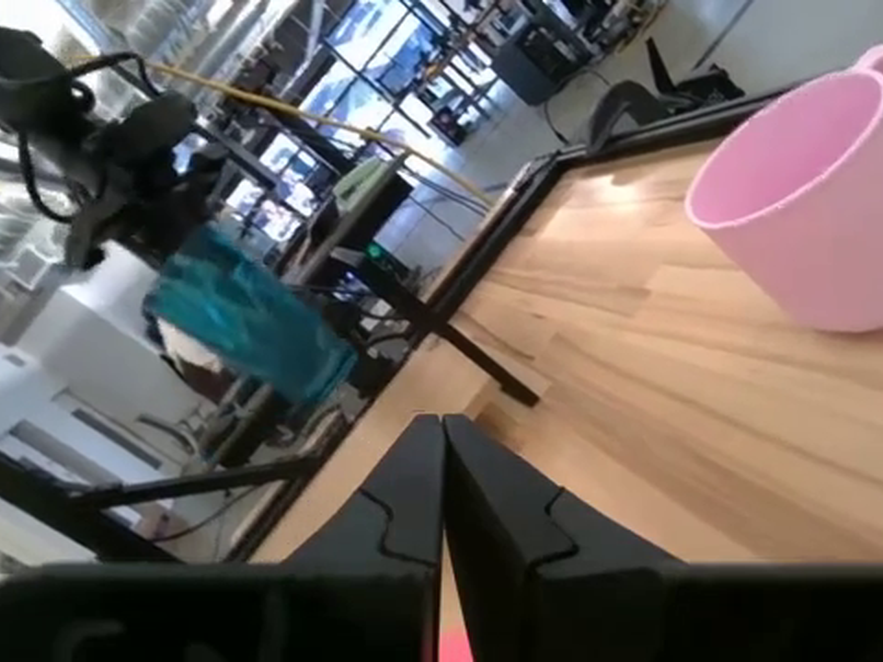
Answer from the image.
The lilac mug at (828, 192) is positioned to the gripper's right.
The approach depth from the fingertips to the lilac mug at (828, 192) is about 14 cm.
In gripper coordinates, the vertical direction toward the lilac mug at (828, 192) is up.
